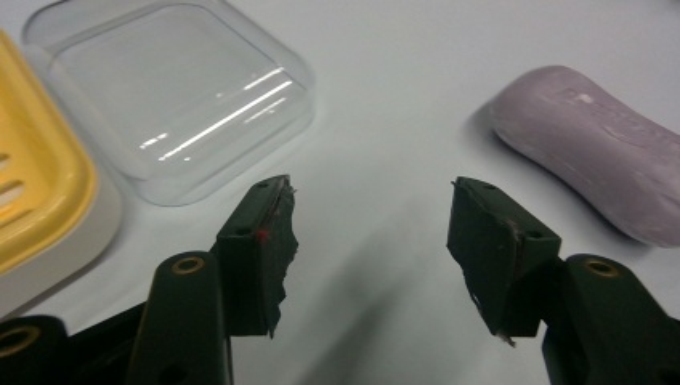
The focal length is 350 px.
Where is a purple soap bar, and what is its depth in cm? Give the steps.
Position in the image: (563, 122)
Edges: (574, 188), (633, 110)
Size in pixels = √((633 − 574)² + (188 − 110)²) = 98 px
Physical size ≈ 3.8 cm
Distance from the camera = focal length × physical size ÷ size in pixels = 350 × 3.8 ÷ 98 = 13.6 cm
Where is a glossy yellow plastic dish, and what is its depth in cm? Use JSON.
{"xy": [40, 220], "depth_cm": 10.1}
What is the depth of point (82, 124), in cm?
16.5
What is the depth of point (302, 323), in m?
0.12
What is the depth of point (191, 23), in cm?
20.6
